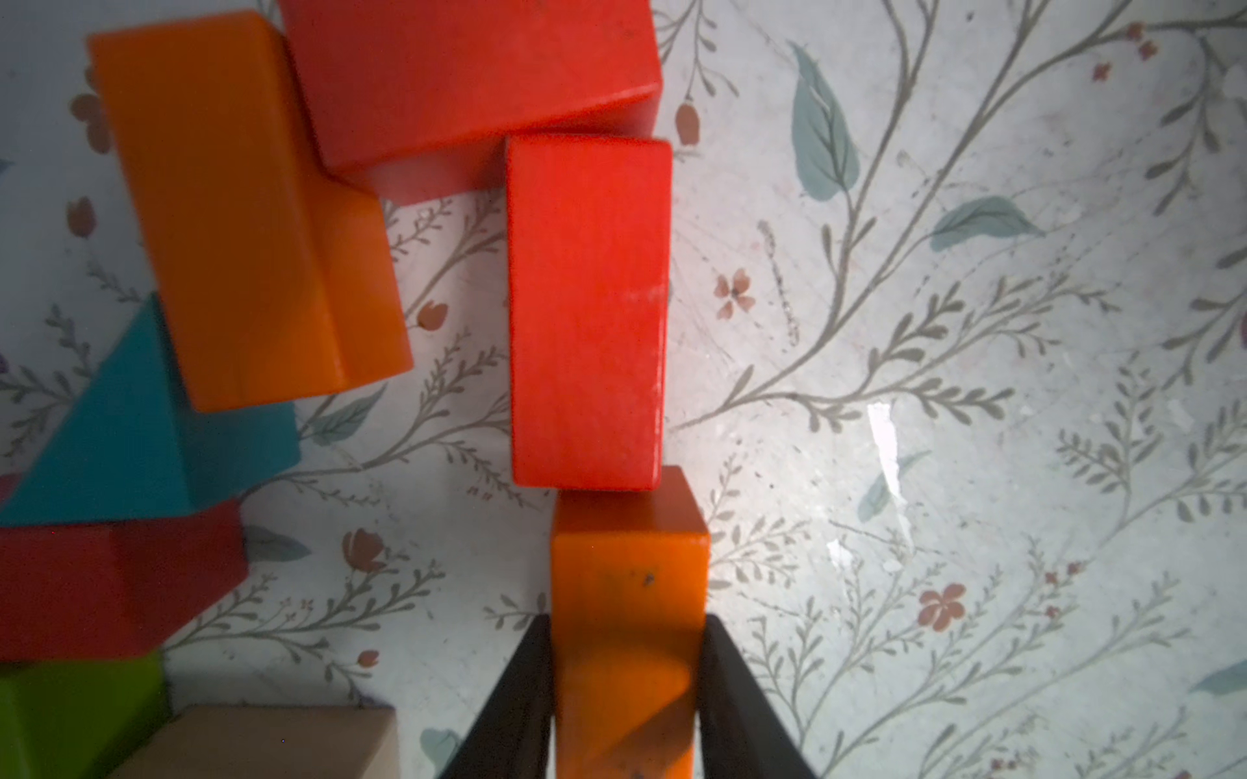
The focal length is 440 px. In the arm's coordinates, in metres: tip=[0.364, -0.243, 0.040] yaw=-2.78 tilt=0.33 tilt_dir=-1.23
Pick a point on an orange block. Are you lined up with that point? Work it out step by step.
Orange block: pixel (627, 573)
Going straight down, the gripper lands at: (623, 635)
Gap right in the picture ≈ 0.001 m
Gap up in the picture ≈ 0.020 m
Picture right, in the arm's axes = (cos(yaw), sin(yaw)) = (cos(-2.78), sin(-2.78)) = (-0.935, -0.354)
Picture up, in the arm's axes = (-sin(yaw), cos(yaw)) = (0.354, -0.935)
Move = gap right × picture right + gap up × picture up = 0.001 × (-0.935, -0.354) + 0.020 × (0.354, -0.935) = (0.006, -0.019) m
New position = tip + move = (0.364, -0.243) + (0.006, -0.019) = (0.370, -0.262) m
Distance to move = √(0.006² + (-0.019)²) = 0.01992 m
Lined up (within 0.02 m)? 0.01992 < 0.02, so yes
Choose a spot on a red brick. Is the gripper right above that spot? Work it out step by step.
Red brick: pixel (586, 311)
Going straight down, the gripper lands at: (623, 635)
Gap right in the picture ≈ -0.007 m
Gap up in the picture ≈ 0.065 m
Picture right, in the arm's axes = (cos(yaw), sin(yaw)) = (cos(-2.78), sin(-2.78)) = (-0.935, -0.354)
Picture up, in the arm's axes = (-sin(yaw), cos(yaw)) = (0.354, -0.935)
Move = gap right × picture right + gap up × picture up = -0.007 × (-0.935, -0.354) + 0.065 × (0.354, -0.935) = (0.030, -0.058) m
New position = tip + move = (0.364, -0.243) + (0.030, -0.058) = (0.394, -0.301) m
Distance to move = √(0.030² + (-0.058)²) = 0.065 m
Lined up (within 0.02 m)? 0.065 ≥ 0.02, so no
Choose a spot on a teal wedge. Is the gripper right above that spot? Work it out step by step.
Teal wedge: pixel (135, 431)
Going straight down, the gripper lands at: (623, 635)
Gap right in the picture ≈ -0.090 m
Gap up in the picture ≈ 0.045 m
Picture right, in the arm's axes = (cos(yaw), sin(yaw)) = (cos(-2.78), sin(-2.78)) = (-0.935, -0.354)
Picture up, in the arm's axes = (-sin(yaw), cos(yaw)) = (0.354, -0.935)
Move = gap right × picture right + gap up × picture up = -0.090 × (-0.935, -0.354) + 0.045 × (0.354, -0.935) = (0.100, -0.010) m
New position = tip + move = (0.364, -0.243) + (0.100, -0.010) = (0.464, -0.253) m
Distance to move = √(0.100² + (-0.010)²) = 0.100 m
Lined up (within 0.02 m)? 0.100 ≥ 0.02, so no
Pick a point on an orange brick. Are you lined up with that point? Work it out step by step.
Orange brick: pixel (250, 223)
Going straight down, the gripper lands at: (623, 635)
Gap right in the picture ≈ -0.063 m
Gap up in the picture ≈ 0.078 m
Picture right, in the arm's axes = (cos(yaw), sin(yaw)) = (cos(-2.78), sin(-2.78)) = (-0.935, -0.354)
Picture up, in the arm's axes = (-sin(yaw), cos(yaw)) = (0.354, -0.935)
Move = gap right × picture right + gap up × picture up = -0.063 × (-0.935, -0.354) + 0.078 × (0.354, -0.935) = (0.087, -0.051) m
New position = tip + move = (0.364, -0.243) + (0.087, -0.051) = (0.451, -0.294) m
Distance to move = √(0.087² + (-0.051)²) = 0.101 m
Lined up (within 0.02 m)? 0.101 ≥ 0.02, so no
